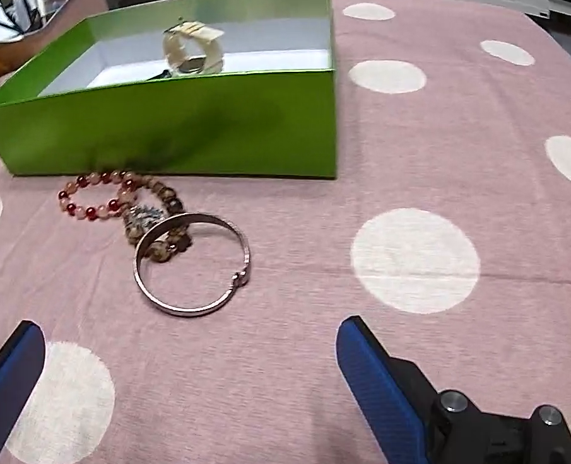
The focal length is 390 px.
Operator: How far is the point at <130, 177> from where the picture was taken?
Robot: 24 cm
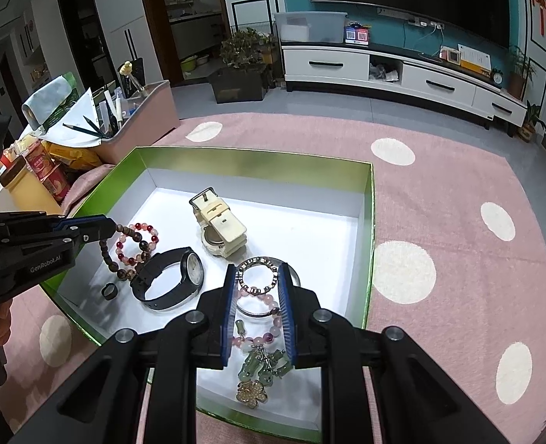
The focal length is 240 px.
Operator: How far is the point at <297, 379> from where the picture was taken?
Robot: 15 cm
